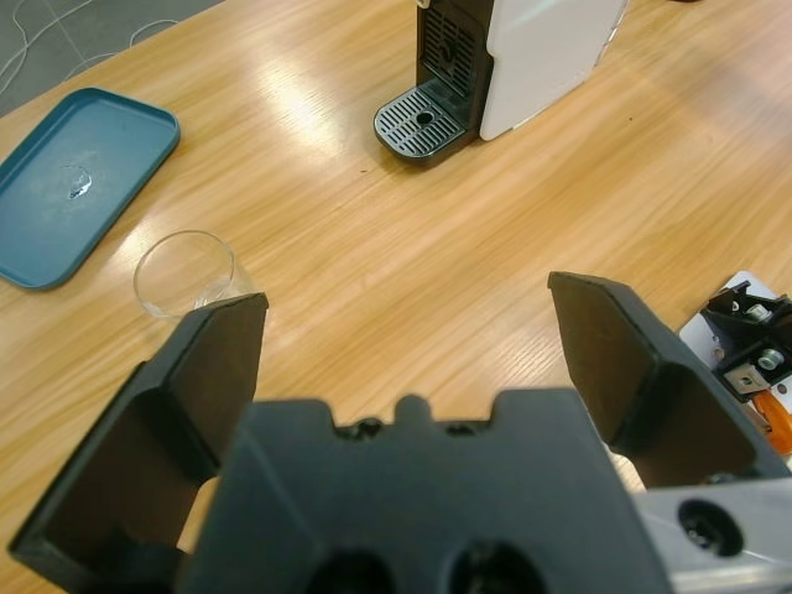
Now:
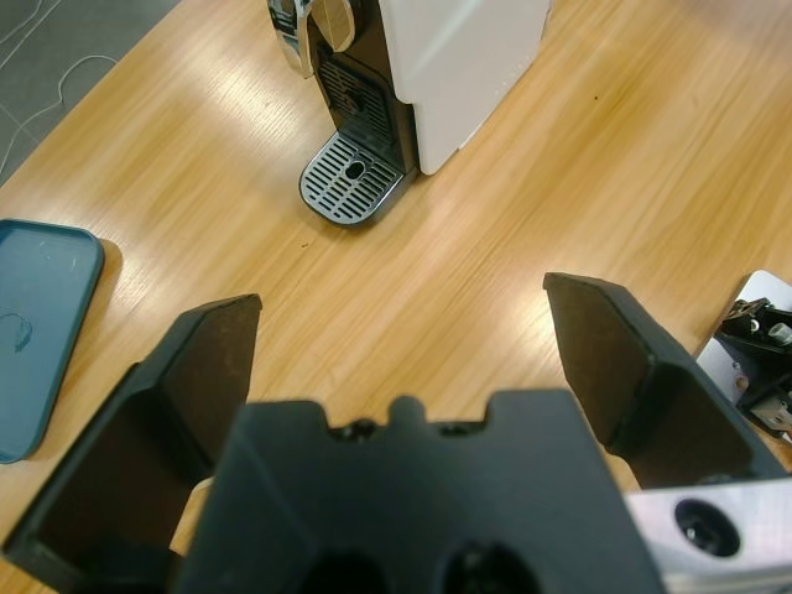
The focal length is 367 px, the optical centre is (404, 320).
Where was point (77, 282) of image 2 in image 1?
[147, 154]
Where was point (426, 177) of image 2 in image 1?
[481, 142]
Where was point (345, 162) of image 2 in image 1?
[418, 110]
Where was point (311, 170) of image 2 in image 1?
[387, 109]
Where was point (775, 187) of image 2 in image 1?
[764, 216]
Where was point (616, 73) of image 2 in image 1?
[649, 105]
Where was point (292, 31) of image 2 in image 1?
out of view
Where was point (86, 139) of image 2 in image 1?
[186, 46]
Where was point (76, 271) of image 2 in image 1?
[149, 145]
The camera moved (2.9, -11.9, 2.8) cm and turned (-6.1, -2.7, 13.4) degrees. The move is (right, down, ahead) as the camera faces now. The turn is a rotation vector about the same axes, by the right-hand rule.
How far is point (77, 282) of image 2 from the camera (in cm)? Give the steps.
Same point in image 1: (147, 154)
Lens distortion: small
Without the rotation = (147, 154) rotated by (6.1, 2.7, -13.4) degrees = (125, 176)
Disparity in y = 176 - 282 = -106 px
Pixels from centre = 176 - 320 = -144 px
Depth = (focal length * move down - pixels from centre * move ahead) / disparity = (367 * (-11.9) - (-144) * 2.8) / (-106) = (-4367.3 - (-403.2)) / (-106) = -3964.1 / (-106) = 37.4 cm
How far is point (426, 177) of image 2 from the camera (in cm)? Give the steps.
Same point in image 1: (481, 142)
Lens distortion: small
Without the rotation = (481, 142) rotated by (6.1, 2.7, -13.4) degrees = (453, 73)
Disparity in y = 73 - 177 = -104 px
Pixels from centre = 73 - 320 = -247 px
Depth = (focal length * move down - pixels from centre * move ahead) / disparity = (367 * (-11.9) - (-247) * 2.8) / (-104) = (-4367.3 - (-691.6)) / (-104) = -3675.7 / (-104) = 35.3 cm
